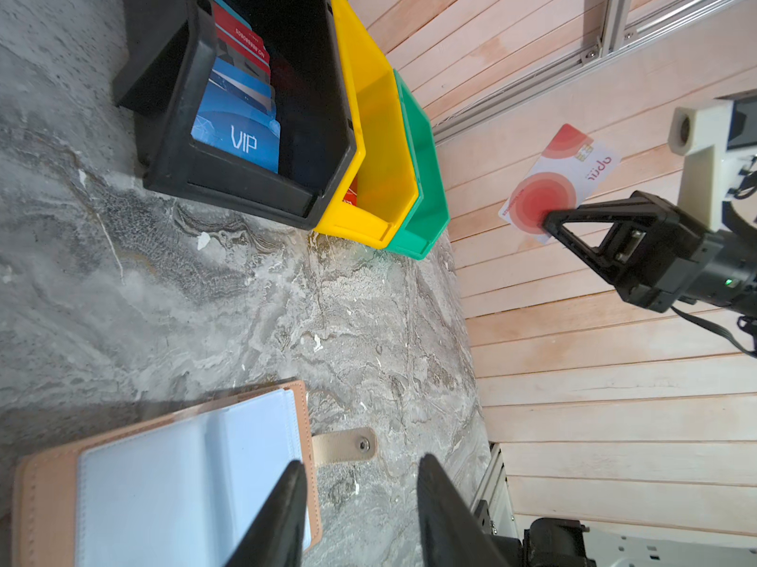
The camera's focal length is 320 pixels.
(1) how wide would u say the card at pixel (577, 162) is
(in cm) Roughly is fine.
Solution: 5 centimeters.
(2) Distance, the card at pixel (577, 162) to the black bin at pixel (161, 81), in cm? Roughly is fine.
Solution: 30 centimeters.
